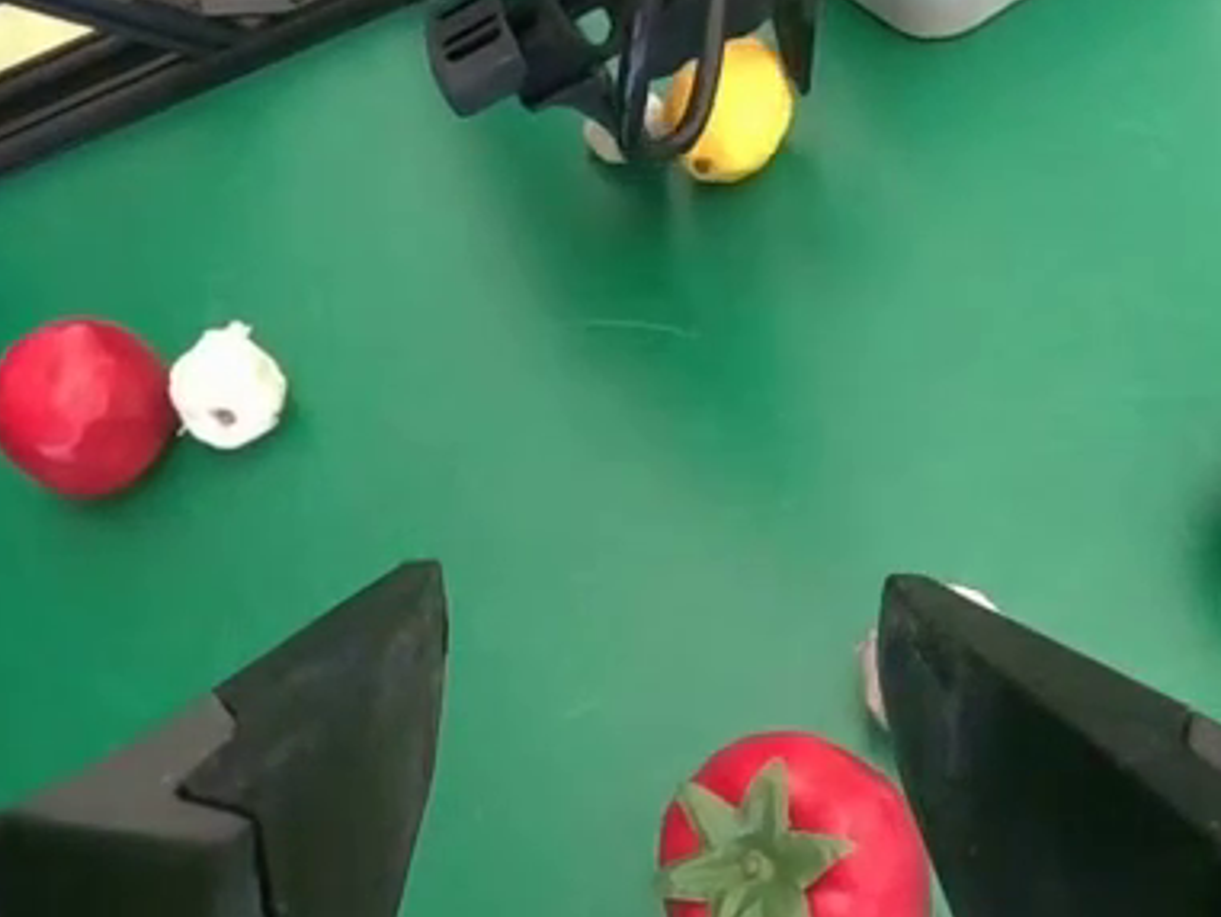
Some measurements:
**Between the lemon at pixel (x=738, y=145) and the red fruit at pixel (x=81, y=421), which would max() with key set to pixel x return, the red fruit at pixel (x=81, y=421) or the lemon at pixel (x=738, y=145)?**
the lemon

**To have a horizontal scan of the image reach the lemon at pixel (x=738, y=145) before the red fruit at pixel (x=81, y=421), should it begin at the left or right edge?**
right

